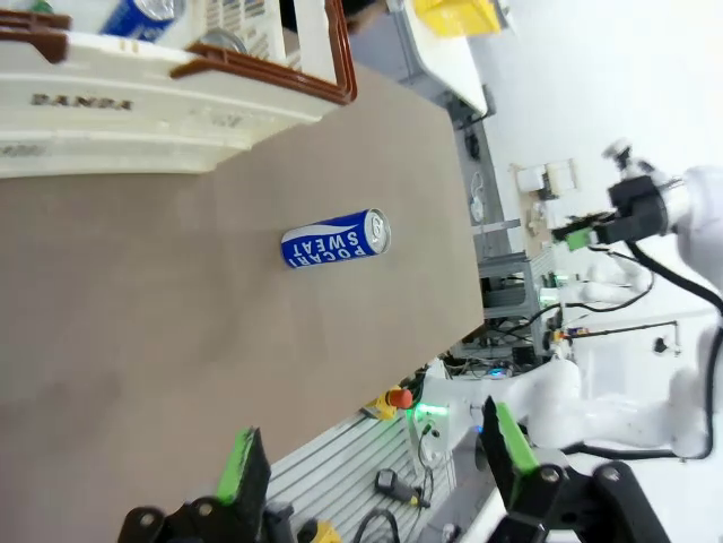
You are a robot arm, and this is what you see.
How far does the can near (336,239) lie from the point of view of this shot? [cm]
44.9 centimetres
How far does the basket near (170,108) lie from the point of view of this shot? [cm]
24.0 centimetres
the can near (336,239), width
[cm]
4.8 centimetres
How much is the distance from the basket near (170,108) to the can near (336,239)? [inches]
9.6 inches
